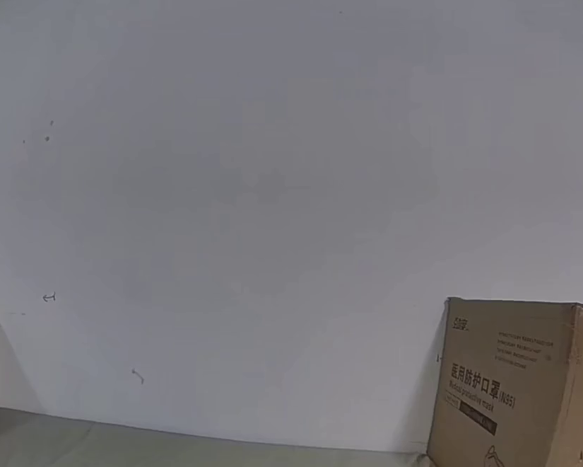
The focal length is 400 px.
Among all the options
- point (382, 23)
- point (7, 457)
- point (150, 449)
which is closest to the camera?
point (7, 457)

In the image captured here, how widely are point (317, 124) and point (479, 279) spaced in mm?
686

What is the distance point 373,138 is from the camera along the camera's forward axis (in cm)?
123.1

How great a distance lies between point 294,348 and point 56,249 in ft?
2.722

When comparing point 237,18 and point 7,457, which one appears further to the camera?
point 237,18

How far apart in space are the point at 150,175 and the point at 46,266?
17.79 inches

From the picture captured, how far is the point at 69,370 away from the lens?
110.7cm

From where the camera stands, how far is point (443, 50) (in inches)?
50.53

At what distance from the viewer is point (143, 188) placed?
3.949 feet

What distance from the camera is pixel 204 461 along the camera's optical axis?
87.7cm

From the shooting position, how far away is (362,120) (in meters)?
1.241

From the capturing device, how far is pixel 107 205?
3.921 ft

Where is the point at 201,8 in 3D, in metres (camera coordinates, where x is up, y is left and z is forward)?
(0.827, 0.307, 1.312)

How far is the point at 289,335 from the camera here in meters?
1.138

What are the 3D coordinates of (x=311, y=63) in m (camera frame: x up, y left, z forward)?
(0.564, -0.066, 1.273)

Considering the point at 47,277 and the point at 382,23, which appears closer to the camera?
the point at 47,277

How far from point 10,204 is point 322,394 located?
1237 mm

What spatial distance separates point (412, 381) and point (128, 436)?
34.13 inches

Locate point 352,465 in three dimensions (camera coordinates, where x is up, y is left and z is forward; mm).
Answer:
(-606, -167, 928)

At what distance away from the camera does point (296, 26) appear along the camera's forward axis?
51.15 inches

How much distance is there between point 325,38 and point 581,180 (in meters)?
0.987

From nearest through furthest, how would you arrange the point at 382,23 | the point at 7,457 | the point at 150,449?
1. the point at 7,457
2. the point at 150,449
3. the point at 382,23

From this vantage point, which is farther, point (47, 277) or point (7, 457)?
point (47, 277)
